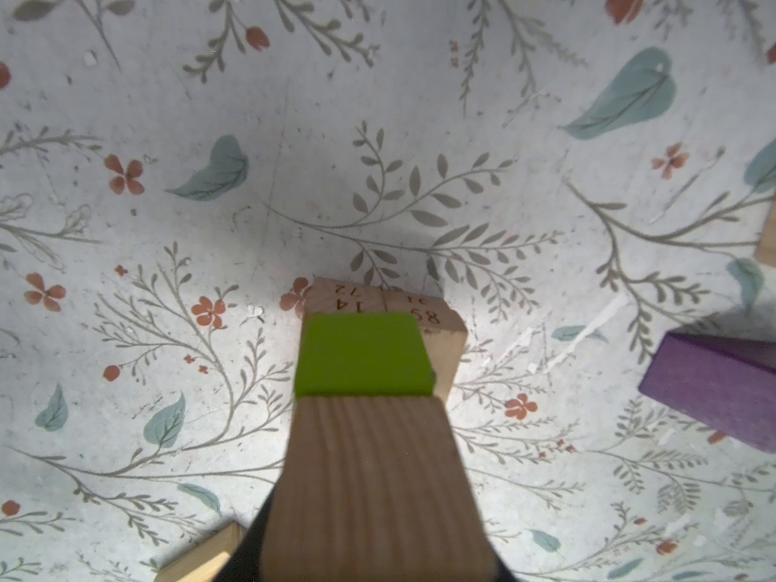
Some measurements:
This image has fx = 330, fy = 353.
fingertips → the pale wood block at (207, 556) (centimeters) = 13
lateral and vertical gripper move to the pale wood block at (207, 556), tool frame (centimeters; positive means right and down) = [-8, 10]
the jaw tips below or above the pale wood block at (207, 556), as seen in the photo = above
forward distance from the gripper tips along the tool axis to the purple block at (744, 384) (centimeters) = 3
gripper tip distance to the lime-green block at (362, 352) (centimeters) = 4
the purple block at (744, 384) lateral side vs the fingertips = right
